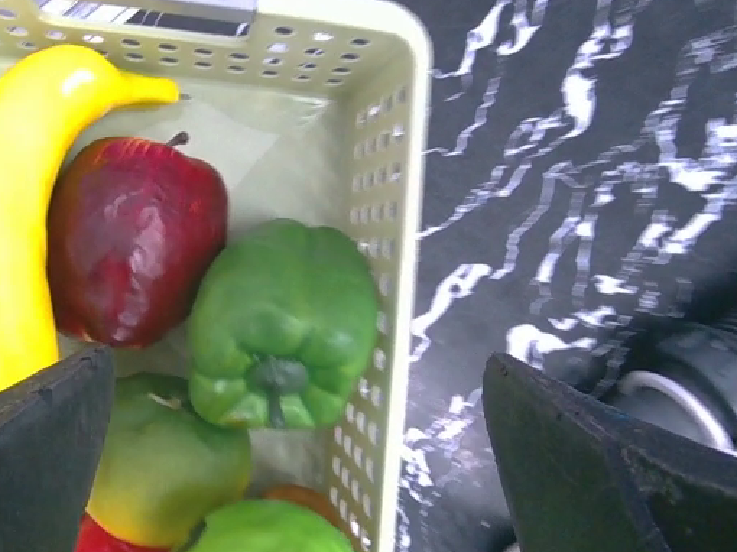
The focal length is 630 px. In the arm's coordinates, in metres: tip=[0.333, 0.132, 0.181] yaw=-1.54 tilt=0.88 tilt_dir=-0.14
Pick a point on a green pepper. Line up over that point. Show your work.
Green pepper: pixel (283, 307)
Spot straight below the gripper: (258, 338)
Gap right in the picture ≈ 0.008 m
Gap up in the picture ≈ 0.011 m
Picture right, in the arm's axes = (cos(yaw), sin(yaw)) = (cos(-1.54), sin(-1.54)) = (0.031, -1.000)
Picture up, in the arm's axes = (-sin(yaw), cos(yaw)) = (1.000, 0.031)
Move = gap right × picture right + gap up × picture up = 0.008 × (0.031, -1.000) + 0.011 × (1.000, 0.031) = (0.011, -0.008) m
Goal = tip + move = (0.333, 0.132) + (0.011, -0.008) = (0.344, 0.124) m
Distance to move = √(0.011² + (-0.008)²) = 0.014 m
Already lined up (within 0.02 m)? 0.014 < 0.02, so yes
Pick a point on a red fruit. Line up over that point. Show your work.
Red fruit: pixel (139, 197)
Spot straight below the gripper: (258, 338)
Gap right in the picture ≈ -0.042 m
Gap up in the picture ≈ 0.051 m
Picture right, in the arm's axes = (cos(yaw), sin(yaw)) = (cos(-1.54), sin(-1.54)) = (0.031, -1.000)
Picture up, in the arm's axes = (-sin(yaw), cos(yaw)) = (1.000, 0.031)
Move = gap right × picture right + gap up × picture up = -0.042 × (0.031, -1.000) + 0.051 × (1.000, 0.031) = (0.050, 0.044) m
Goal = tip + move = (0.333, 0.132) + (0.050, 0.044) = (0.383, 0.176) m
Distance to move = √(0.050² + 0.044²) = 0.067 m
Already lined up (within 0.02 m)? 0.067 ≥ 0.02, so no
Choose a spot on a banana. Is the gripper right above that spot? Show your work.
Banana: pixel (62, 85)
Spot straight below the gripper: (258, 338)
Gap right in the picture ≈ -0.070 m
Gap up in the picture ≈ 0.093 m
Picture right, in the arm's axes = (cos(yaw), sin(yaw)) = (cos(-1.54), sin(-1.54)) = (0.031, -1.000)
Picture up, in the arm's axes = (-sin(yaw), cos(yaw)) = (1.000, 0.031)
Move = gap right × picture right + gap up × picture up = -0.070 × (0.031, -1.000) + 0.093 × (1.000, 0.031) = (0.091, 0.073) m
Goal = tip + move = (0.333, 0.132) + (0.091, 0.073) = (0.424, 0.205) m
Distance to move = √(0.091² + 0.073²) = 0.117 m
Lined up (within 0.02 m)? 0.117 ≥ 0.02, so no
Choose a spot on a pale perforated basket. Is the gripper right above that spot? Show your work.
Pale perforated basket: pixel (301, 114)
Spot straight below the gripper: (258, 338)
Gap right in the picture ≈ 0.031 m
Gap up in the picture ≈ 0.101 m
Picture right, in the arm's axes = (cos(yaw), sin(yaw)) = (cos(-1.54), sin(-1.54)) = (0.031, -1.000)
Picture up, in the arm's axes = (-sin(yaw), cos(yaw)) = (1.000, 0.031)
Move = gap right × picture right + gap up × picture up = 0.031 × (0.031, -1.000) + 0.101 × (1.000, 0.031) = (0.102, -0.028) m
Goal = tip + move = (0.333, 0.132) + (0.102, -0.028) = (0.435, 0.104) m
Distance to move = √(0.102² + (-0.028)²) = 0.106 m
Lined up (within 0.02 m)? 0.106 ≥ 0.02, so no
